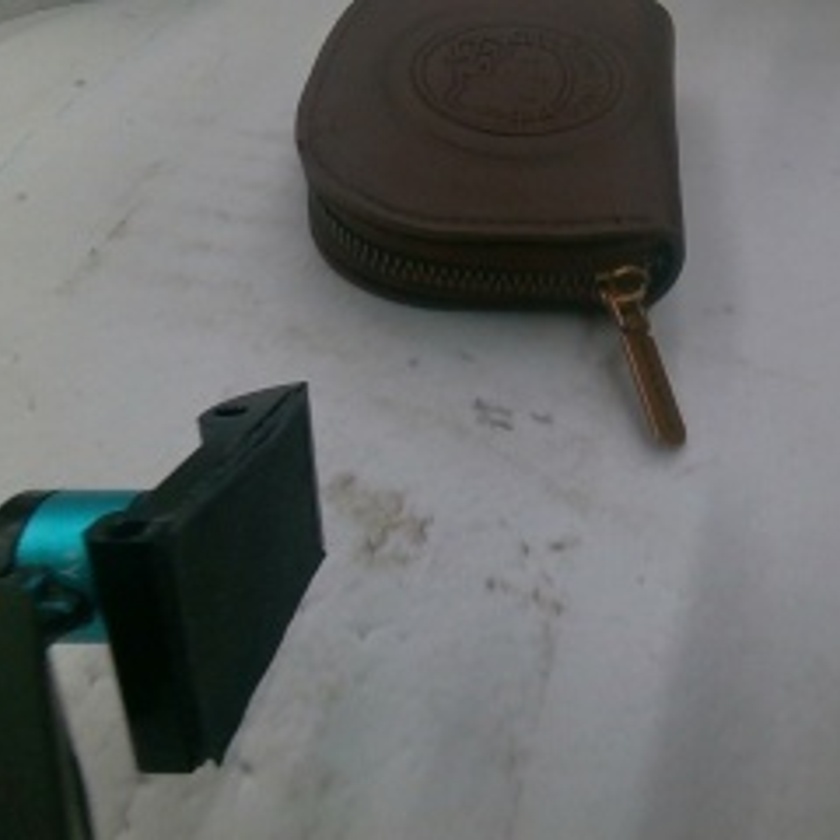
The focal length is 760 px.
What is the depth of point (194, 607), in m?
0.064
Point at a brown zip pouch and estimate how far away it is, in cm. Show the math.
Position in the image: (488, 120)
Opposite edges: (314, 225), (681, 219)
Size in pixels = sqrt((681 - 314)^2 + (225 - 219)^2) = 367 px
True size ≈ 7.7 cm
Depth = focal length * true size / size in pixels = 760 * 7.7 / 367 = 15.9 cm
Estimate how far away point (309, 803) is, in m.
0.108
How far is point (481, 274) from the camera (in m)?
0.153
